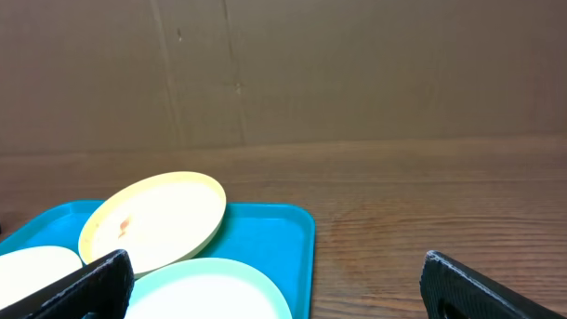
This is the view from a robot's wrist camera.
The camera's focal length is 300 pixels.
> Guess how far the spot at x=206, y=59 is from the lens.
Approx. 0.587 m
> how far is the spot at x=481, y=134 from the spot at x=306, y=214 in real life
Approx. 0.416 m
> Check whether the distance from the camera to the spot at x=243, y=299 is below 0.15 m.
Nope
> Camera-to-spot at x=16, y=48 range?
Approx. 0.623 m
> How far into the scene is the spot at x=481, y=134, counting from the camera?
Approx. 0.581 m
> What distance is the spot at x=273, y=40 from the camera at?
Approx. 0.557 m
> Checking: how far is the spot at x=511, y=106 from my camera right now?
Approx. 0.553 m
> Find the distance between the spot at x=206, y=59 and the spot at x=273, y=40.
Approx. 0.139 m
